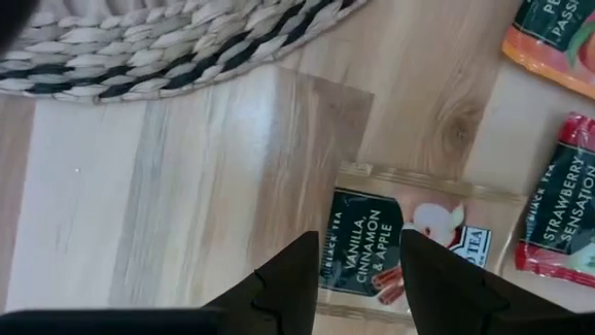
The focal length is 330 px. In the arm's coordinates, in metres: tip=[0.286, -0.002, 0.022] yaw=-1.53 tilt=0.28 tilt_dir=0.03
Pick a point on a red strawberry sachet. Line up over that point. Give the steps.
Red strawberry sachet: pixel (589, 243)
Where the gripper would land: (355, 228)
Error right in the image ≈ 0.096 m
Error up in the image ≈ -0.006 m
Image right, in the arm's axes = (cos(yaw), sin(yaw)) = (cos(-1.53), sin(-1.53)) = (0.041, -0.999)
Image up, in the arm's axes = (-sin(yaw), cos(yaw)) = (0.999, 0.041)
Move = error right · image right + error up · image up = 0.096 · (0.041, -0.999) + (-0.006) · (0.999, 0.041) = (-0.002, -0.096) m
New position = tip + move = (0.286, -0.002) + (-0.002, -0.096) = (0.284, -0.098) m
Length of the move = √((-0.002)² + (-0.096)²) = 0.096 m
Lined up to begin with (within 0.02 m)? 0.096 ≥ 0.02, so no
